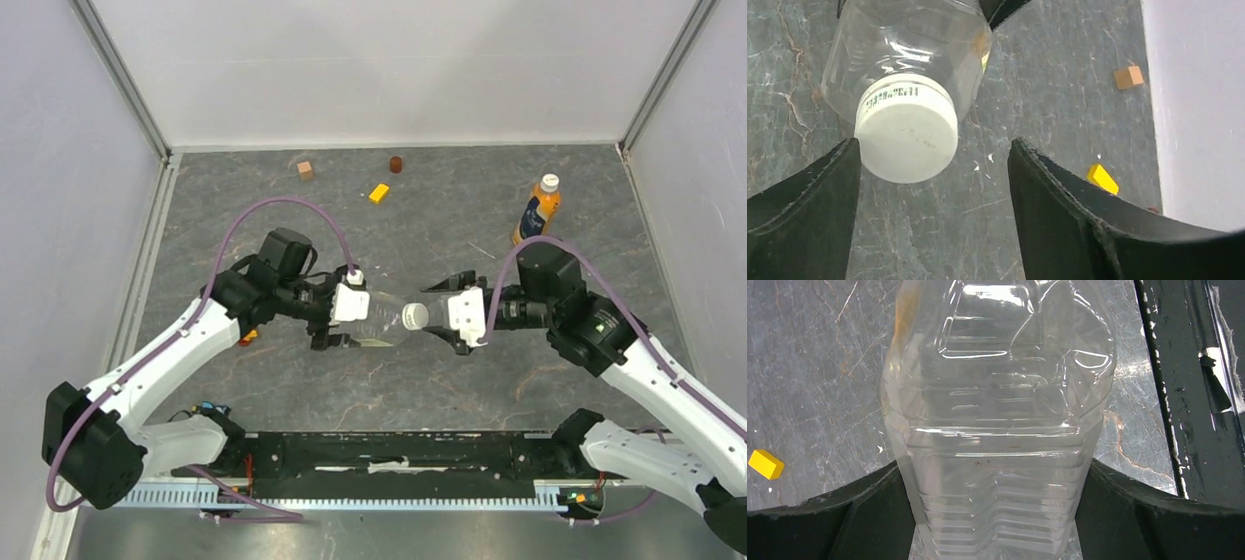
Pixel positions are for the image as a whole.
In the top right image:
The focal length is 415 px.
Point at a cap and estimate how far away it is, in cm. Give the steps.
Location: (906, 128)
Edge pixels: (906, 74), (906, 182)
Span in the image = 182 − 74 = 108 px
True span ≈ 4.3 cm
Distance = focal length × true span ÷ span in the image = 415 × 4.3 ÷ 108 = 16.5 cm
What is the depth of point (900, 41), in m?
0.197
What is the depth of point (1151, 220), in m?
0.076
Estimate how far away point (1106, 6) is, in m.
0.713
